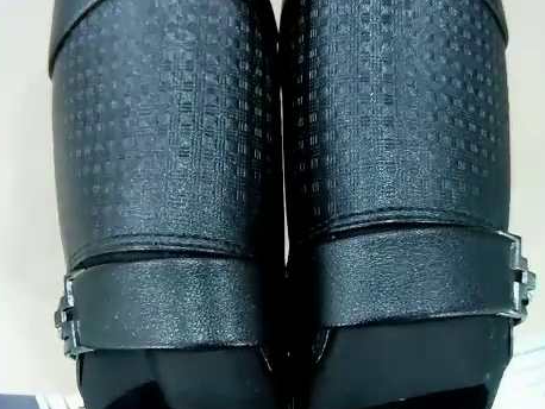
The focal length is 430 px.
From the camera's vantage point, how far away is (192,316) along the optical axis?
0.302 ft

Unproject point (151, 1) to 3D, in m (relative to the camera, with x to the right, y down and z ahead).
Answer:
(-0.031, -0.051, 0.097)

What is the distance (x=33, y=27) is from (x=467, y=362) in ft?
1.055

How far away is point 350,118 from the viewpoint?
100 mm

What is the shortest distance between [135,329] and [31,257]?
250 millimetres

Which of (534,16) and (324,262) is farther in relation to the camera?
(534,16)

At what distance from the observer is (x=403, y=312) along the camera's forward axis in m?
0.093

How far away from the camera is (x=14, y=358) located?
0.997ft

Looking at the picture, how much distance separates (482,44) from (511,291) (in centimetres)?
6.7

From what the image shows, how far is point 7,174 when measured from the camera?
27.8cm

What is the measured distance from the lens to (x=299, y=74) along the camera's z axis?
0.357 feet

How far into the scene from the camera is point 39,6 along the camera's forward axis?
0.842ft

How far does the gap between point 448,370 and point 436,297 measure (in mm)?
19

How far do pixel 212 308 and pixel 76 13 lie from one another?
0.085 m

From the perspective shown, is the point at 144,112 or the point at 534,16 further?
the point at 534,16

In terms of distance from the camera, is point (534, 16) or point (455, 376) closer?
point (455, 376)

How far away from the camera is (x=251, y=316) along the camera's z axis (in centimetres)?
9.8

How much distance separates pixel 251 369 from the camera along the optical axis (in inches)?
3.79

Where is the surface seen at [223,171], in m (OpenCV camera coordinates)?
(-0.011, -0.008, 0.100)

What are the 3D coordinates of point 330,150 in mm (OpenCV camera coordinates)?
(14, -13, 103)

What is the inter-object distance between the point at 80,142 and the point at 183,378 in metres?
0.063
